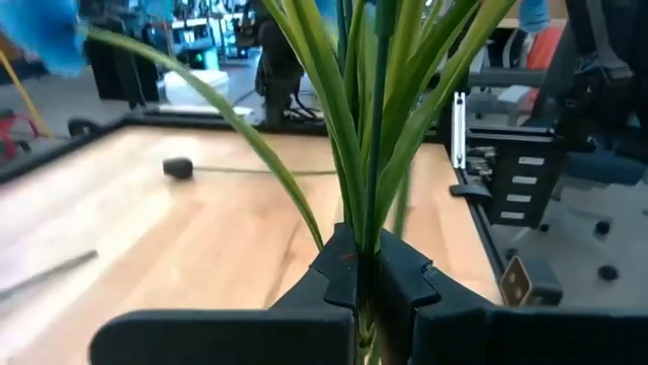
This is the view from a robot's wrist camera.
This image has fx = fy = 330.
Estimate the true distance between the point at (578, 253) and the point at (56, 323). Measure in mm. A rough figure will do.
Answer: 2049 mm
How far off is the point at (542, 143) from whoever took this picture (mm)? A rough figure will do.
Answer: 649 mm
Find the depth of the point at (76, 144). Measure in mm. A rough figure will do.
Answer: 664 mm
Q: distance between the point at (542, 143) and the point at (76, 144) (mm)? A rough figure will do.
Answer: 943 mm
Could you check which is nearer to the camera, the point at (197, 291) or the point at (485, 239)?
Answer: The point at (197, 291)
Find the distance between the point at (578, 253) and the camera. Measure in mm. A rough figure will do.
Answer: 1647 mm
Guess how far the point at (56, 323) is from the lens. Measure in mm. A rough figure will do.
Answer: 310 mm
